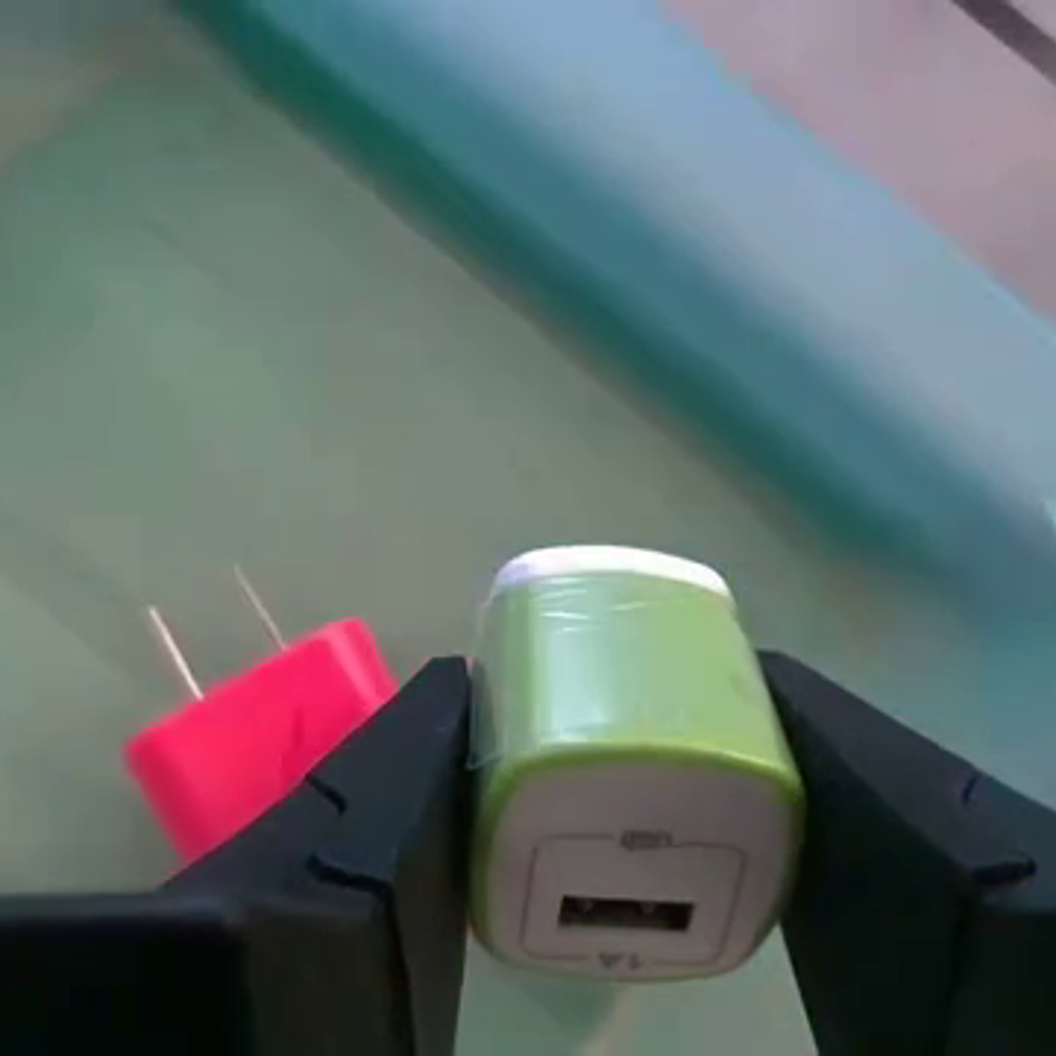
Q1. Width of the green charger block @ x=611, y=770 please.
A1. That'd be about 0.028 meters.

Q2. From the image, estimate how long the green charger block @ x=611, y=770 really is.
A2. Looks like 0.043 meters.

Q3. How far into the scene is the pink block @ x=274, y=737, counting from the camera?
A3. The pink block @ x=274, y=737 sits about 0.111 meters away.

